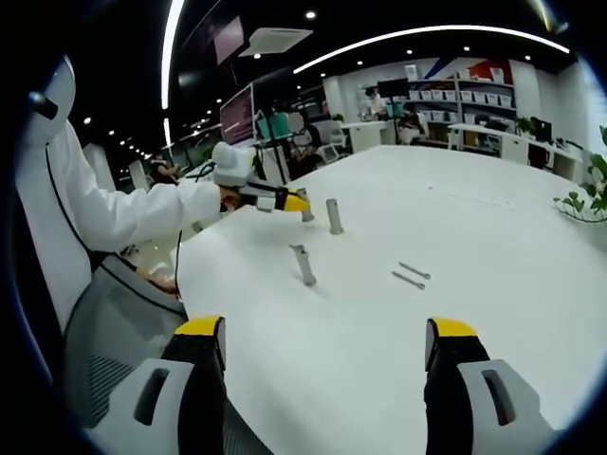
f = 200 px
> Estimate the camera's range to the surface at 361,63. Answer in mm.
That's 4111mm.
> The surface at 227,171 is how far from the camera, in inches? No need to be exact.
12in.
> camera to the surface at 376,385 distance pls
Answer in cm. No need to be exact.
Maybe 14cm.
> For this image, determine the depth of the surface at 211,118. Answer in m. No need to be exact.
Depth: 4.20m.
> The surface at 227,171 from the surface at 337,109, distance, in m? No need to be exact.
About 6.04m.
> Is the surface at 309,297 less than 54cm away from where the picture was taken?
Yes.
